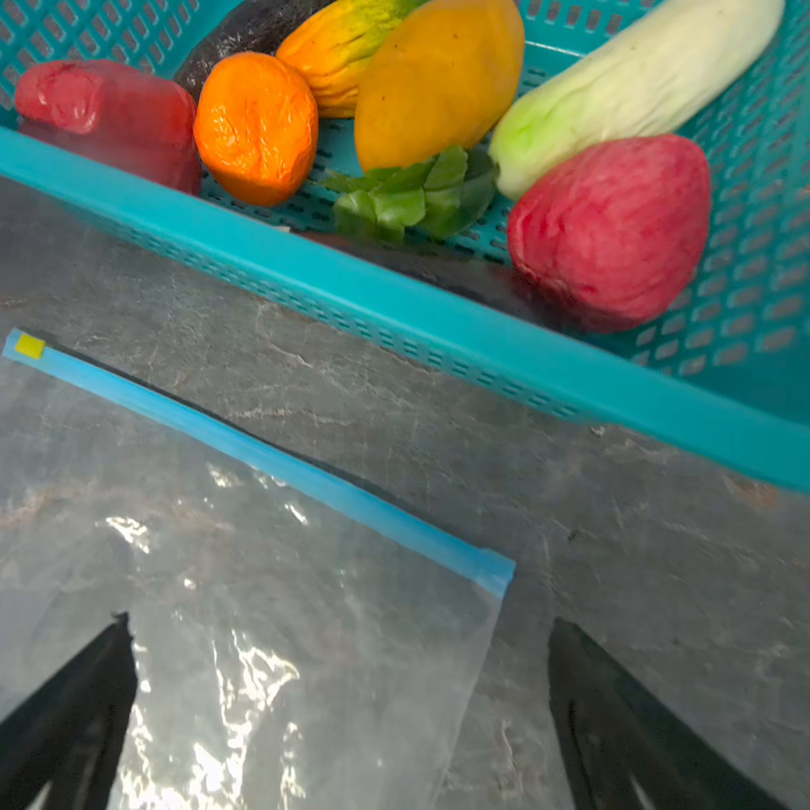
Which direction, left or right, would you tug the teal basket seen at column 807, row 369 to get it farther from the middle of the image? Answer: right
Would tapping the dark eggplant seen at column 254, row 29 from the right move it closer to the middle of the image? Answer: no
